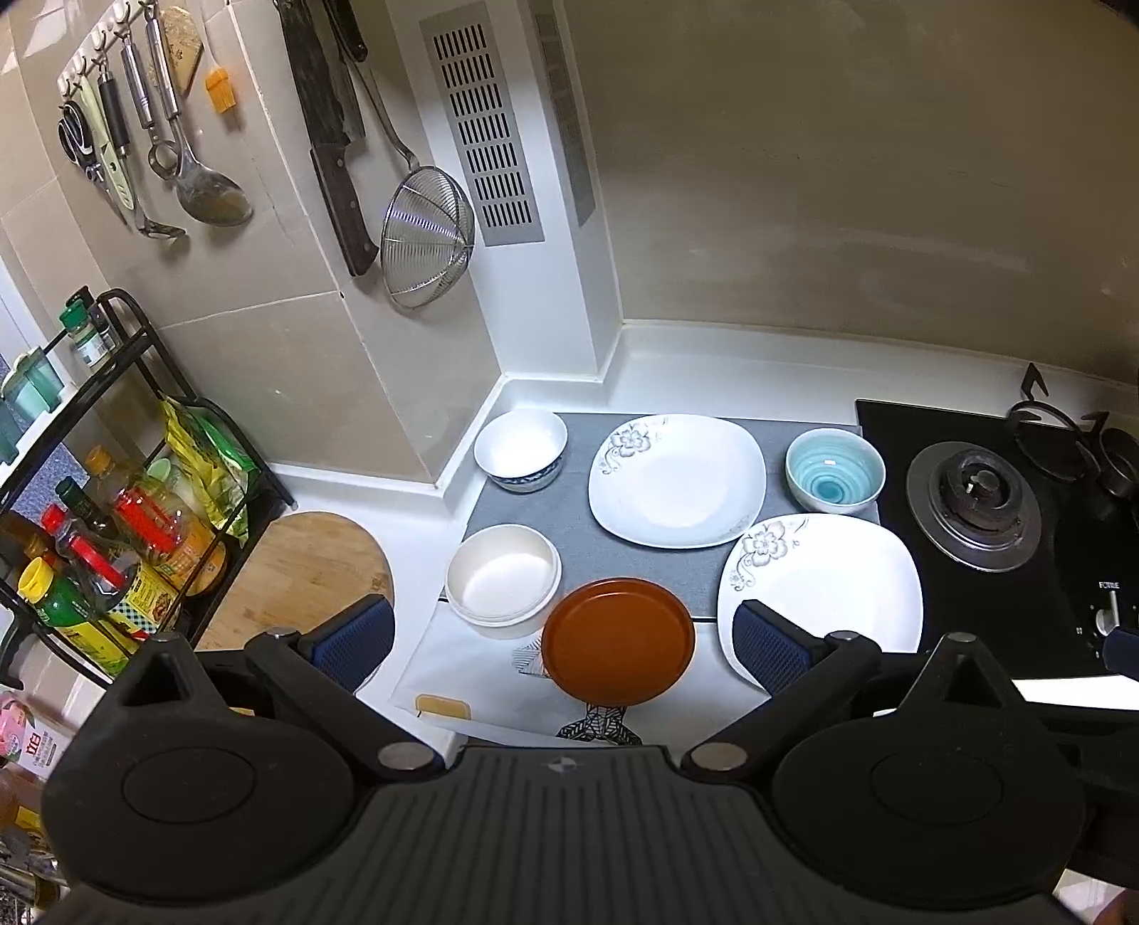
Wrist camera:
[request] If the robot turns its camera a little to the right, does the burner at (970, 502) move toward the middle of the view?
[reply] Yes.
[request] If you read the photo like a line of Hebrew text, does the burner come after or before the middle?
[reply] Before.
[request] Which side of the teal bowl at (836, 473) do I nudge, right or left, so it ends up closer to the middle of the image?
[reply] Right.
